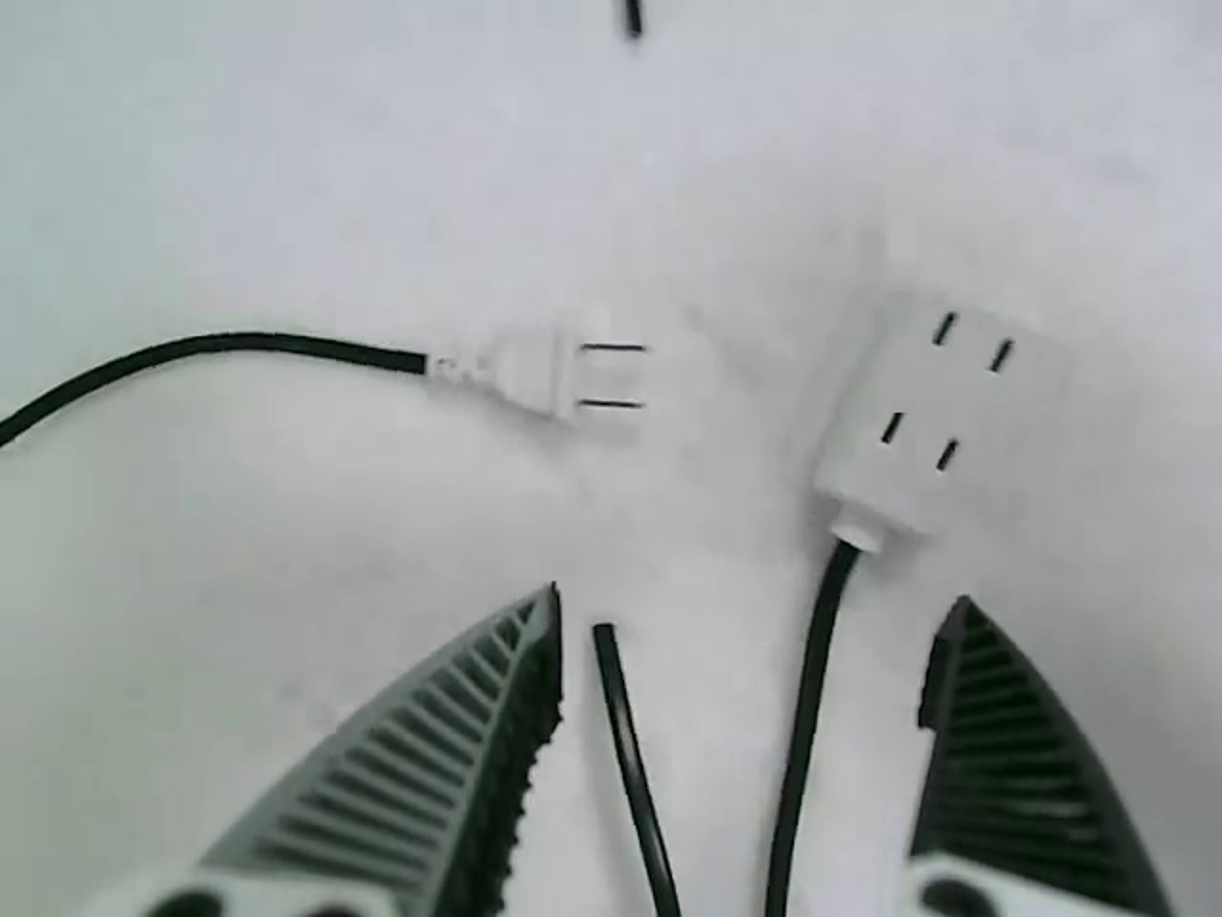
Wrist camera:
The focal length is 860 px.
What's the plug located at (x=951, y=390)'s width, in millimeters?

Roughly 36 millimeters

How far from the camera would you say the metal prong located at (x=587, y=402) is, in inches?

Roughly 8.1 inches

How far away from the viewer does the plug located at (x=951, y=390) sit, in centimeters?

Roughly 19.2 centimeters

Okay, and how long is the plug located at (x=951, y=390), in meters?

Roughly 0.059 meters

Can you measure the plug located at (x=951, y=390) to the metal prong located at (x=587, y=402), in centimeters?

Roughly 8.2 centimeters

